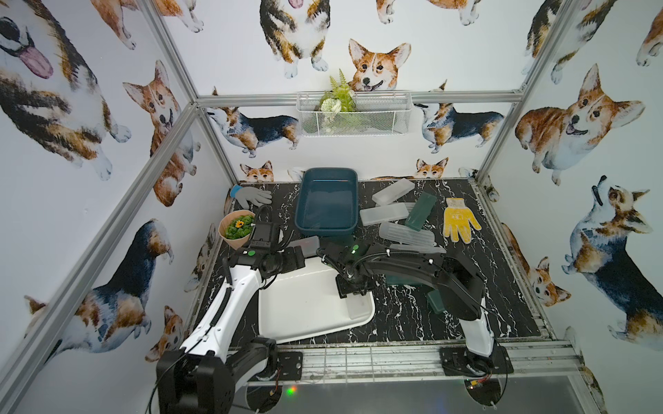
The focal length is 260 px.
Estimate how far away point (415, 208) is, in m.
1.090
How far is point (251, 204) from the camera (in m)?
1.159
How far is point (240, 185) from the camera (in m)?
1.247
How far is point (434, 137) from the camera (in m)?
1.119
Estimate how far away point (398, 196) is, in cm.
114.6
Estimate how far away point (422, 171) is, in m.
1.260
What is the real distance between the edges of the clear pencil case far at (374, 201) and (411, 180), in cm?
22.2
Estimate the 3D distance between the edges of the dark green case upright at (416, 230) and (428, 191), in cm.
19.8
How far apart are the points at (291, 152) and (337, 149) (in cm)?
20.3
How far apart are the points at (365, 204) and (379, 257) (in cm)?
57.8
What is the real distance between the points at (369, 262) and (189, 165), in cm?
73.4
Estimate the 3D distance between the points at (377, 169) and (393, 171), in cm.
8.1
